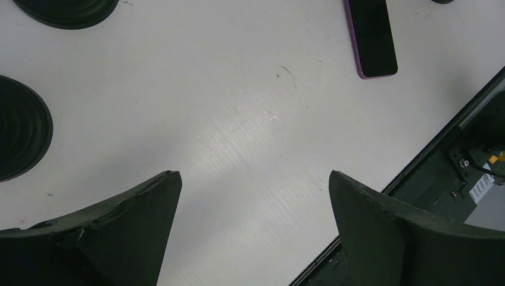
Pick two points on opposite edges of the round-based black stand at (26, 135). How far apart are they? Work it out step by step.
Real span ~ 9.0 cm
Endpoints: (26, 86), (26, 171)
Apparent span = 171 - 86 = 85 px
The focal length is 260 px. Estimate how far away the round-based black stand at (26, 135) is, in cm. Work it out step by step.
Distance from the camera = focal length * real span / apparent span = 260 * 9.0 / 85 = 27.5 cm
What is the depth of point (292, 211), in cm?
35.3
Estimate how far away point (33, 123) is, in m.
0.269
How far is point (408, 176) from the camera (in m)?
0.413
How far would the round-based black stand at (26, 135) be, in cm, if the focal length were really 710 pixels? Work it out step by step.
Distance from the camera = focal length * real span / apparent span = 710 * 9.0 / 85 = 75.2 cm
